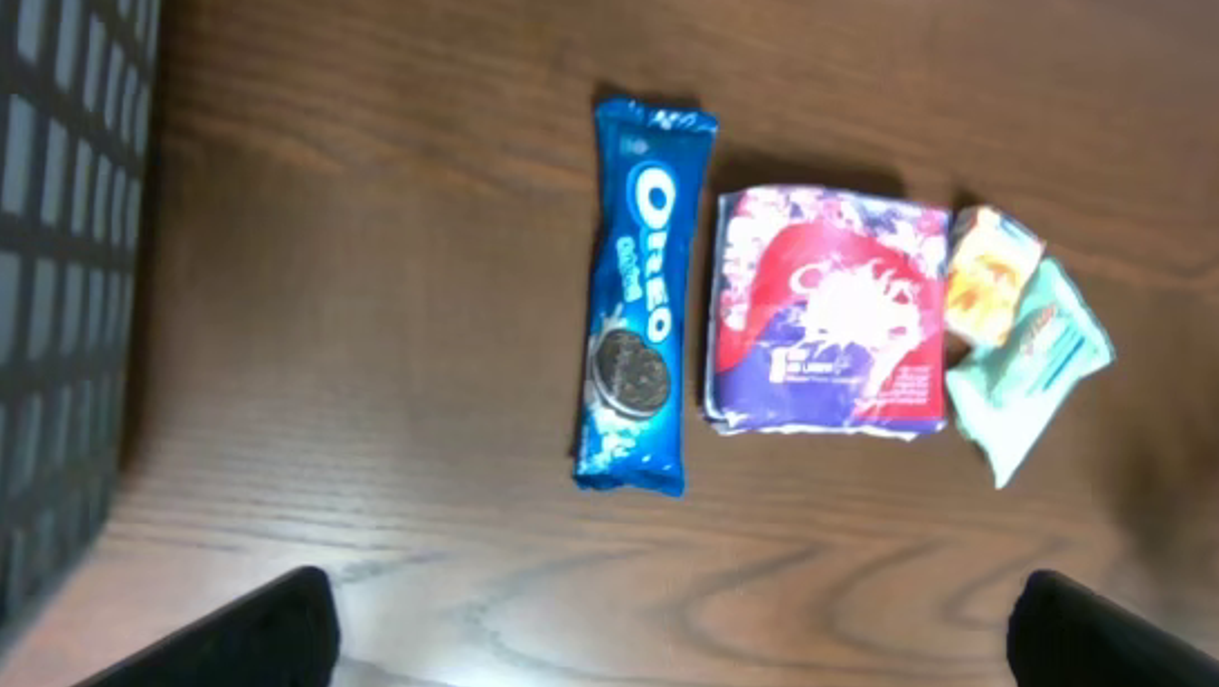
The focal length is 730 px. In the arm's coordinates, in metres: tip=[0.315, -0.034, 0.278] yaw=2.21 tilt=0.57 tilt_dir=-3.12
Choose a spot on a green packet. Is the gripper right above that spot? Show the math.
Green packet: pixel (1012, 383)
Going straight down, the gripper lands at: (464, 419)
Error right in the picture ≈ 0.312 m
Error up in the picture ≈ 0.019 m
Picture right, in the arm's axes = (cos(yaw), sin(yaw)) = (cos(2.21), sin(2.21)) = (-0.597, 0.803)
Picture up, in the arm's axes = (-sin(yaw), cos(yaw)) = (-0.803, -0.597)
Move = error right * picture right + error up * picture up = 0.312 * (-0.597, 0.803) + 0.019 * (-0.803, -0.597) = (-0.202, 0.239) m
Target = tip + move = (0.315, -0.034) + (-0.202, 0.239) = (0.113, 0.205) m
Length of the move = sqrt((-0.202)^2 + 0.239^2) = 0.313 m
Lined up (within 0.02 m)? 0.313 >= 0.02, so no
